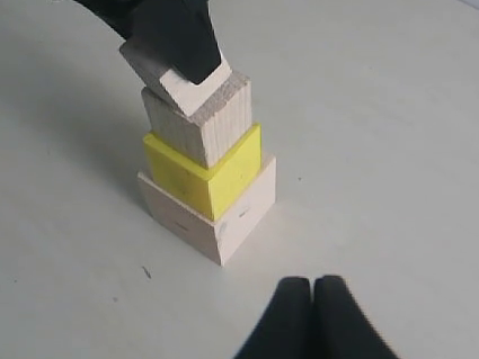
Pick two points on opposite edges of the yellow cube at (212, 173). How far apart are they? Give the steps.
Physical size ≈ 8.0 cm
Endpoints: (153, 179), (258, 170)
Size in pixels = √((258 − 153)² + (179 − 170)²) = 105 px
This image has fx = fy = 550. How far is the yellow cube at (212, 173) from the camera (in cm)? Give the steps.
Depth = focal length × physical size / size in pixels = 550 × 8.0 / 105 = 41.9 cm
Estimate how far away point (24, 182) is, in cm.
52.6
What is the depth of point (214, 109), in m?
0.342
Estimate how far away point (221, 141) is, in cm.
36.7
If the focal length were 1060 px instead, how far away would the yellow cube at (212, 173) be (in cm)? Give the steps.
Depth = focal length × physical size / size in pixels = 1060 × 8.0 / 105 = 80.8 cm
